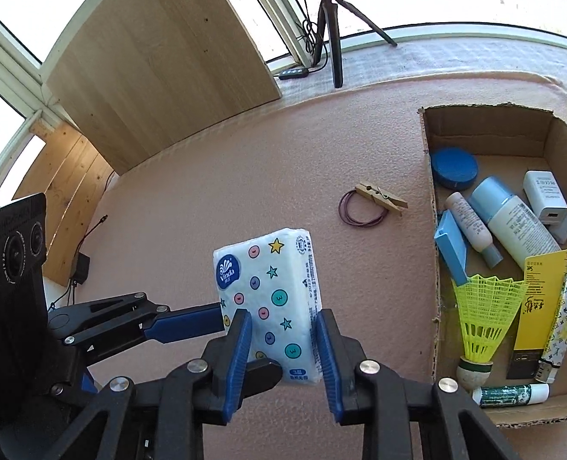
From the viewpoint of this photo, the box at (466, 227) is 18.1 cm away.
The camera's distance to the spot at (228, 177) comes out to 39.3 cm.
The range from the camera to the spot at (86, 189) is 64.9 cm.
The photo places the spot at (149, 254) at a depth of 39.8 cm.
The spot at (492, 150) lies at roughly 20.8 cm from the camera.
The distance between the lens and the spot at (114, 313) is 13.2 cm.
